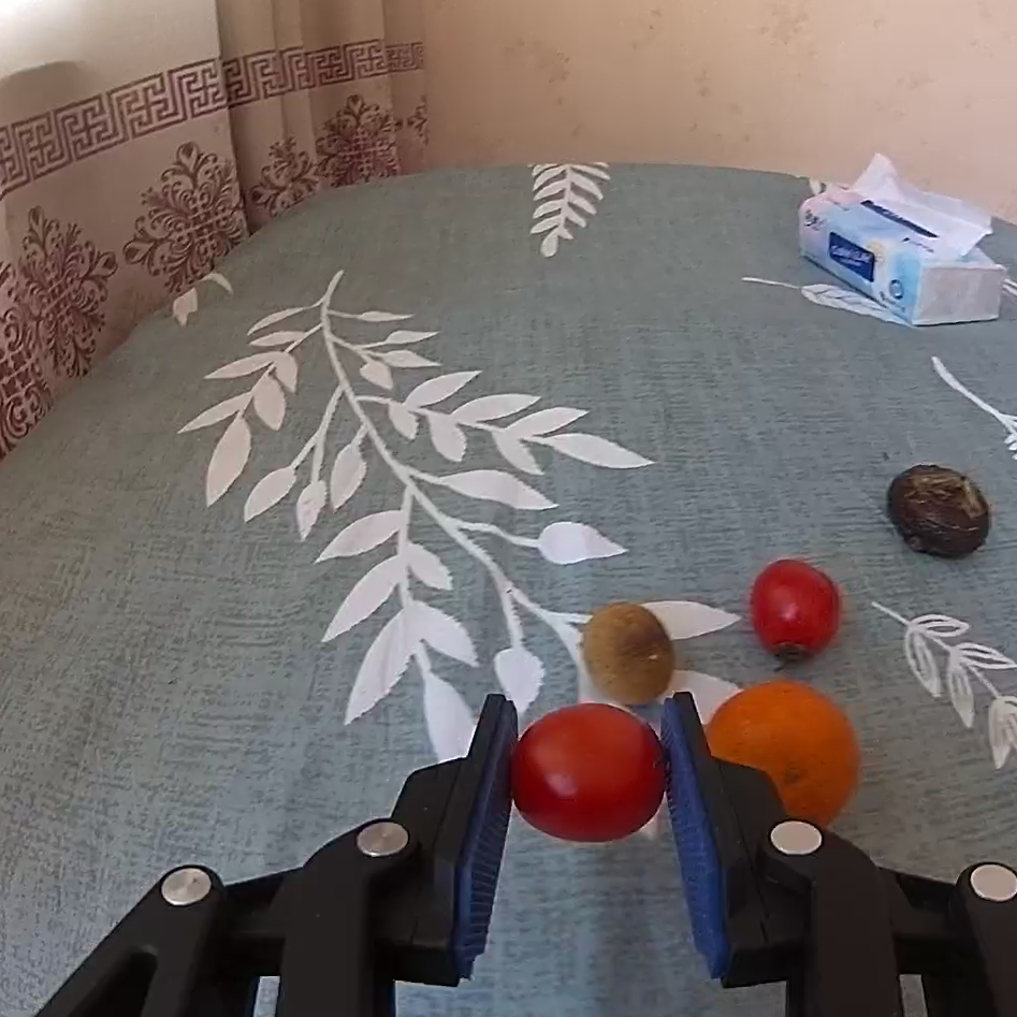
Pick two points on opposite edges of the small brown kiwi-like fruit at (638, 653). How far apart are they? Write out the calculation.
Physical size ≈ 2.4 cm
Opposite edges: (583, 653), (674, 653)
Apparent size = 674 - 583 = 91 px
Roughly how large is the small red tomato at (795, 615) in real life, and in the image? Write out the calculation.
Physical size ≈ 2.8 cm
Opposite edges: (795, 560), (795, 657)
Apparent size = 657 - 560 = 97 px
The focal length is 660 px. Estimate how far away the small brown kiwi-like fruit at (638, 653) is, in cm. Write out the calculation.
Depth = focal length × physical size / apparent size = 660 × 2.4 / 91 = 17.4 cm
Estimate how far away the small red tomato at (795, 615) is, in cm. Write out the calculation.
Depth = focal length × physical size / apparent size = 660 × 2.8 / 97 = 19.1 cm
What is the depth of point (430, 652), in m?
0.189
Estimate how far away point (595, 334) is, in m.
0.323
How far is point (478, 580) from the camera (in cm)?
20.9
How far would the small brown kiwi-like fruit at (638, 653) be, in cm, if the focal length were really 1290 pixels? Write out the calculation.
Depth = focal length × physical size / apparent size = 1290 × 2.4 / 91 = 34.0 cm
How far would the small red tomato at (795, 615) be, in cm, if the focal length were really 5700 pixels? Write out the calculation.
Depth = focal length × physical size / apparent size = 5700 × 2.8 / 97 = 164.5 cm
